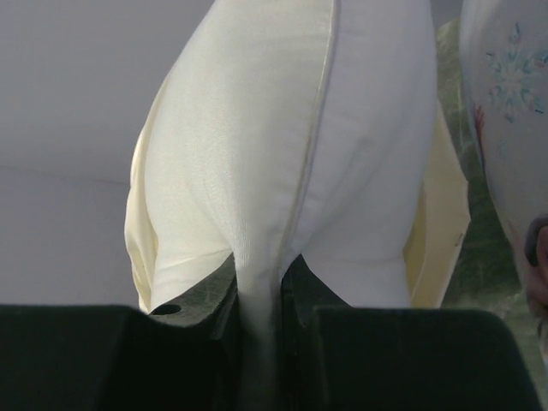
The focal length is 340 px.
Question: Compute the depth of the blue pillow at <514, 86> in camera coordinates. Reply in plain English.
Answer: Maybe 227 mm.

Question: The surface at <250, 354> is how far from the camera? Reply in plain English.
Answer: Approximately 95 mm.

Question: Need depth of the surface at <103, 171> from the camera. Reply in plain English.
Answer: The surface at <103, 171> sits about 907 mm away.

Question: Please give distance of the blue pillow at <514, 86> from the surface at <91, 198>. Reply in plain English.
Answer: 995 mm or so.

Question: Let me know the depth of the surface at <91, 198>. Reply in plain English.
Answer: 939 mm from the camera.

